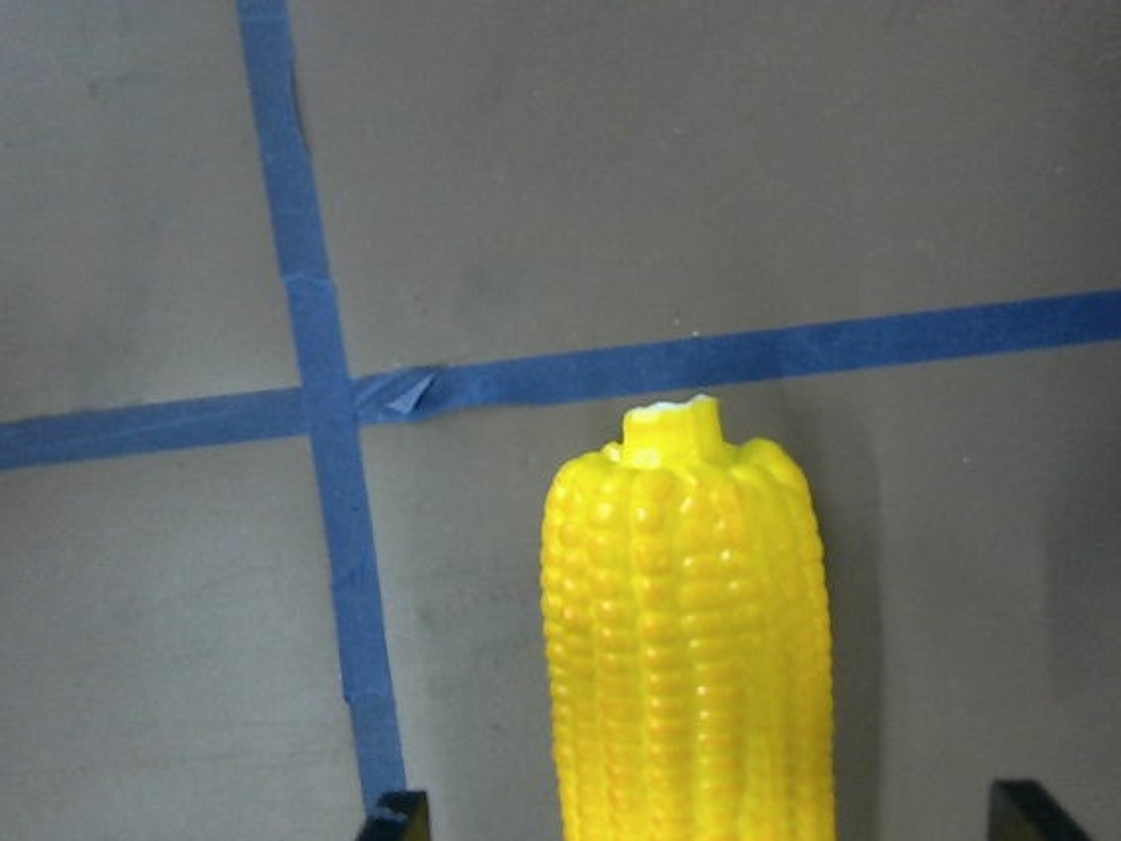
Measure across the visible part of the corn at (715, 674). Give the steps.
Actual size ≈ 4.8 cm
Edge pixels: (552, 686), (830, 667)
Apparent size = √((830 − 552)² + (686 − 667)²) = 279 px
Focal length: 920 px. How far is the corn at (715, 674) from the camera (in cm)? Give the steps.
Distance = focal length × actual size ÷ apparent size = 920 × 4.8 ÷ 279 = 15.8 cm
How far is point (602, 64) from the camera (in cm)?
17.7
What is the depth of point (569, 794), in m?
0.16
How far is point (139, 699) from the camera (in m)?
0.20
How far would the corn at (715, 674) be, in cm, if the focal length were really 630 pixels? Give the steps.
Distance = focal length × actual size ÷ apparent size = 630 × 4.8 ÷ 279 = 10.8 cm
